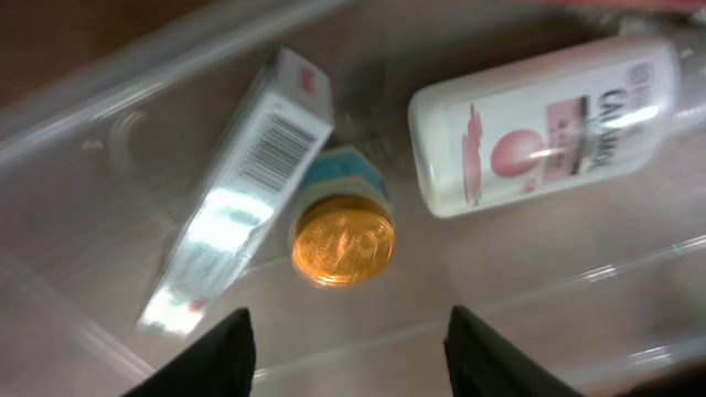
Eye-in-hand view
how far up or down should you move the gripper, in its own frame, to line up on the bottle seen at column 543, row 126 in centimeters?
=> 3.8 centimeters up
